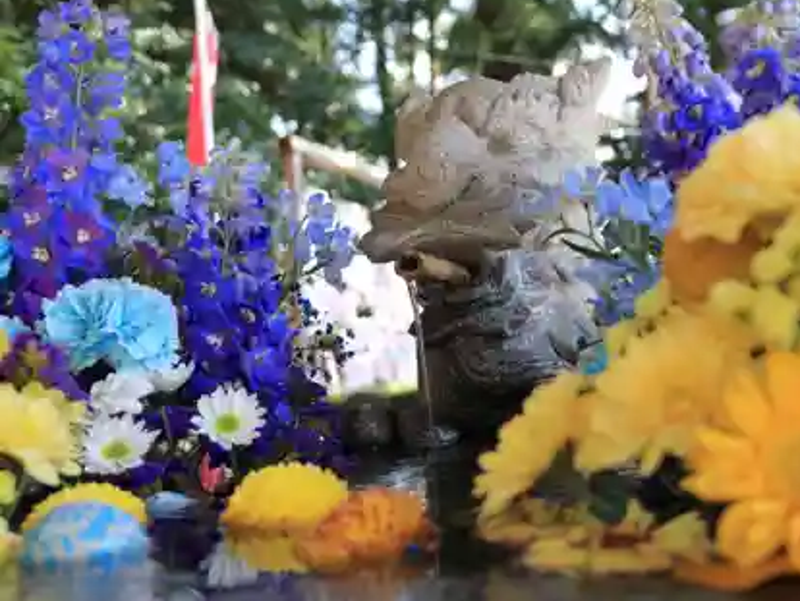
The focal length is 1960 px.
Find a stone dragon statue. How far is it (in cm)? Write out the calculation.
Pixel: (491, 234)
Endpoints: (472, 431), (503, 84)
Size in the image = sqrt((503 - 472)**2 + (431 - 84)**2) = 348 px
Actual size ~ 40.0 cm
Distance from the camera = focal length * actual size / size in the image = 1960 * 40.0 / 348 = 225.3 cm
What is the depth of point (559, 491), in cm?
148.9
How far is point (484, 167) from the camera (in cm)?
226.8
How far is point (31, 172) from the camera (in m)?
1.953
